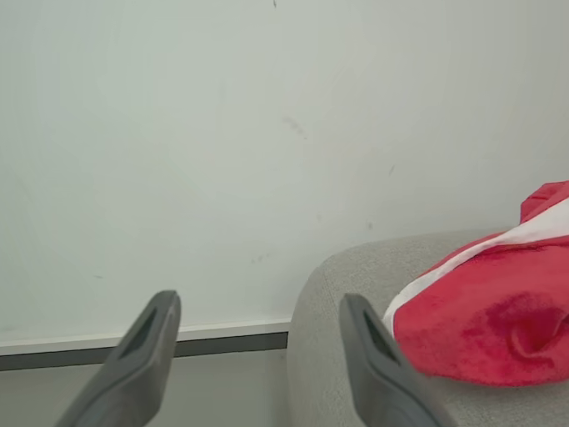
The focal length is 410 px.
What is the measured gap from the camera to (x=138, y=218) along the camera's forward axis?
0.679 metres

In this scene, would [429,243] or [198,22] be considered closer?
[429,243]

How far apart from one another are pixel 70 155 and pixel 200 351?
0.427 m

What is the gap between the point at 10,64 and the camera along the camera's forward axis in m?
0.585

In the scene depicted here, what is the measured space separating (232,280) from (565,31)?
64.3 centimetres

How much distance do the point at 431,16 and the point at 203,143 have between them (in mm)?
370

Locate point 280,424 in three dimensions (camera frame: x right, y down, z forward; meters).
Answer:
(-0.007, 0.345, 0.623)

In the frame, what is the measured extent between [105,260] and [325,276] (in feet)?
1.448

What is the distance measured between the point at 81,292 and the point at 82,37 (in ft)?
1.365

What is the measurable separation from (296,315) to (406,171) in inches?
13.61

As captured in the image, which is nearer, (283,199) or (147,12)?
(147,12)

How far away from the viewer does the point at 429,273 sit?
0.292 metres

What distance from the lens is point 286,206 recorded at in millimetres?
696

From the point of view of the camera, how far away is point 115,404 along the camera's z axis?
70 mm

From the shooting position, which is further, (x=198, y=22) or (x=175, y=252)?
(x=175, y=252)

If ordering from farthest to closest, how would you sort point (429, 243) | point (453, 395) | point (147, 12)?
1. point (147, 12)
2. point (429, 243)
3. point (453, 395)

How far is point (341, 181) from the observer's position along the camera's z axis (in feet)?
2.267

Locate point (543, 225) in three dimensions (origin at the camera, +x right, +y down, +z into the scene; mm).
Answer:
(177, 8, 286)

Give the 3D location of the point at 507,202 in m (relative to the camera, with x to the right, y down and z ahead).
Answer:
(0.386, -0.018, 0.730)

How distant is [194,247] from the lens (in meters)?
0.706

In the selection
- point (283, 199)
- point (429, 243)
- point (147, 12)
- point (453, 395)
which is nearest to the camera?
point (453, 395)

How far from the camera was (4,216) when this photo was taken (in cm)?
65.4

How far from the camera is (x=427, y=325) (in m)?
0.248
